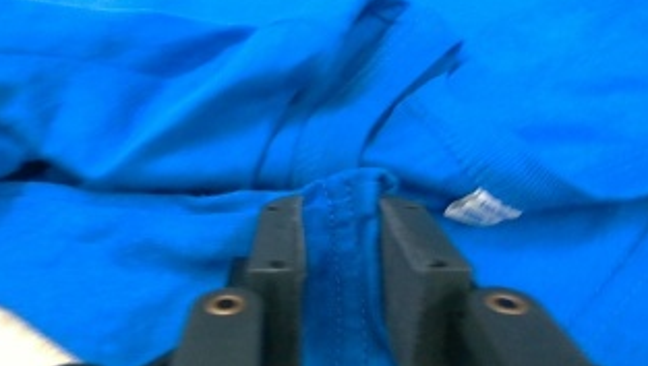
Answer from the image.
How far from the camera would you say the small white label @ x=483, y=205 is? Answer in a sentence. Measured from the camera, the small white label @ x=483, y=205 is 11.1 centimetres away.
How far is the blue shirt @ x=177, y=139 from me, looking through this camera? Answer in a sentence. The distance from the camera to the blue shirt @ x=177, y=139 is 9.9 centimetres.
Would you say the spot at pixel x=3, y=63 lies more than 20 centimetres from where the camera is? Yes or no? no
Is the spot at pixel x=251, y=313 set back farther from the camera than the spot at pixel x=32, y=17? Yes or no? no
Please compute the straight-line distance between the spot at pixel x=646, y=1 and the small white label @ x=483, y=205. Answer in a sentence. The Euclidean distance from the spot at pixel x=646, y=1 to the small white label @ x=483, y=205 measures 11.7 centimetres.
